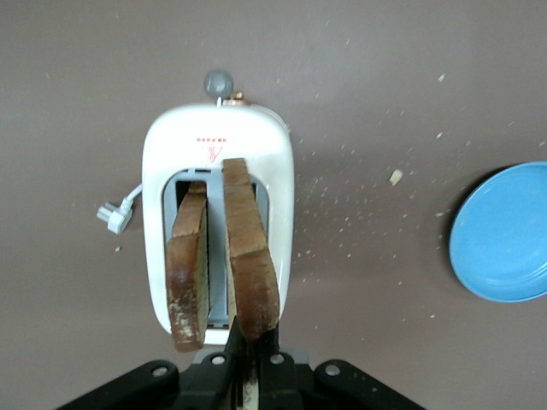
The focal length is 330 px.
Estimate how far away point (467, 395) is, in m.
0.532
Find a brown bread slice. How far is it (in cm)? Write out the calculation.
Location: (253, 255)
Edge pixels: (227, 252), (268, 246)
Span in the image = sqrt((268 - 227)**2 + (252 - 246)**2) = 41 px
Real span ~ 1.8 cm
Distance = focal length * real span / span in the image = 330 * 1.8 / 41 = 14.5 cm
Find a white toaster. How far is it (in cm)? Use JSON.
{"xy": [219, 142], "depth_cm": 25.8}
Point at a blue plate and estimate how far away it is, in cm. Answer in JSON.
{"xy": [505, 235], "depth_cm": 45.5}
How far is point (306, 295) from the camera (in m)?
0.480
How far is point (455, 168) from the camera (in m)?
0.432
